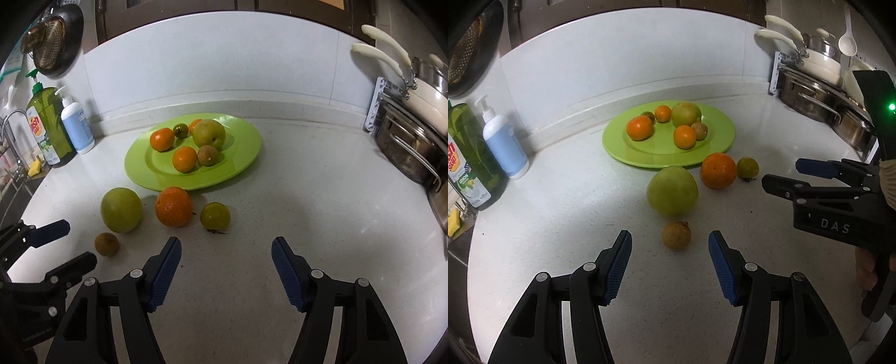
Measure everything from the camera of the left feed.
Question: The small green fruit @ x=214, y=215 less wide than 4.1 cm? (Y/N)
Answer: Y

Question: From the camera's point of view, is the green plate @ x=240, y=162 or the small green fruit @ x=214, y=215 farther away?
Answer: green plate

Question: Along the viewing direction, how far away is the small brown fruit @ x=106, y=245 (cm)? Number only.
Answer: 14.2

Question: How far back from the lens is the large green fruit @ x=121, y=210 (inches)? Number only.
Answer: 5.8

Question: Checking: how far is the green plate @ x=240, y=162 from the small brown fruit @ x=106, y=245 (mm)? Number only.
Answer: 189

